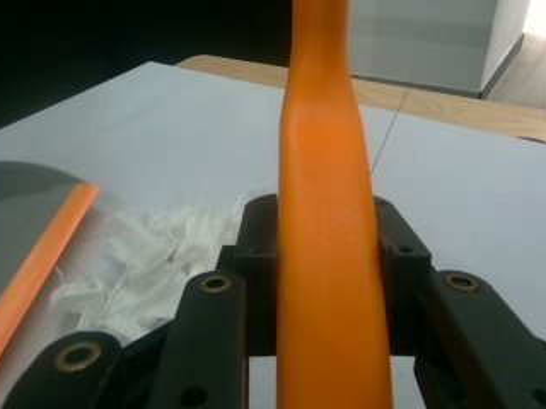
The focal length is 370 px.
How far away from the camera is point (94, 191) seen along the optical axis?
0.300 meters

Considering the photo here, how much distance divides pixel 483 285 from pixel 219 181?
0.887 feet

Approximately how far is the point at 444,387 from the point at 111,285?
0.231 meters

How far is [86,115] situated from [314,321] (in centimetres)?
48.7

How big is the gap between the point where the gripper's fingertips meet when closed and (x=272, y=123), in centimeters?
28.9

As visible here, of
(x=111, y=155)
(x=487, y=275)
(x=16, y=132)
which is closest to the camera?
(x=487, y=275)

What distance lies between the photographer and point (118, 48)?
63.6 cm

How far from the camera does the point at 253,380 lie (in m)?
0.184

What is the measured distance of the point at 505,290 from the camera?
20.2 cm

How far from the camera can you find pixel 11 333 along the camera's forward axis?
0.714 ft

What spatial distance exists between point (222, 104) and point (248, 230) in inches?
14.79

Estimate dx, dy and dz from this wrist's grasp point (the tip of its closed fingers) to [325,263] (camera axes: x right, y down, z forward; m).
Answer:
(-0.001, 0.006, -0.033)

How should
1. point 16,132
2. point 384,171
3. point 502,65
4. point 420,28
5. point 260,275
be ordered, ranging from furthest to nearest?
point 502,65
point 420,28
point 16,132
point 384,171
point 260,275

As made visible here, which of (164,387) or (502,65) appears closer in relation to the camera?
(164,387)

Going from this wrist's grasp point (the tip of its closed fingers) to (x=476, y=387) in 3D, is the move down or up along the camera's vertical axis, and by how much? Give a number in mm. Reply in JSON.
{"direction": "down", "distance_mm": 19}

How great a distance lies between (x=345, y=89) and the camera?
0.109 metres

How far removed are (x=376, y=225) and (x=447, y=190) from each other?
8.35 inches

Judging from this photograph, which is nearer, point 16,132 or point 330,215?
point 330,215

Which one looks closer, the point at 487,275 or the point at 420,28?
the point at 487,275

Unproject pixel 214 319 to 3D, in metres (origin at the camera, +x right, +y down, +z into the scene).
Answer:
(-0.010, 0.019, 0.061)

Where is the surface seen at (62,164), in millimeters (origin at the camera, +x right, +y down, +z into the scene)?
(-215, -41, 383)

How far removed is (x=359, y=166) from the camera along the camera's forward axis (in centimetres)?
9.2

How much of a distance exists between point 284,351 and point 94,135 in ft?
1.380

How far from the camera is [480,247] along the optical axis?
0.227 meters

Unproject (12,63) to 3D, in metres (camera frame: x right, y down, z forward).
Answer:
(-0.372, -0.202, 0.537)

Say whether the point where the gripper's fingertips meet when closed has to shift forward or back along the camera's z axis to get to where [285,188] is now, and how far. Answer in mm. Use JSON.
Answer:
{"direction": "back", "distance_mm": 22}

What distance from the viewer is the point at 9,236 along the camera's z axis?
0.984ft
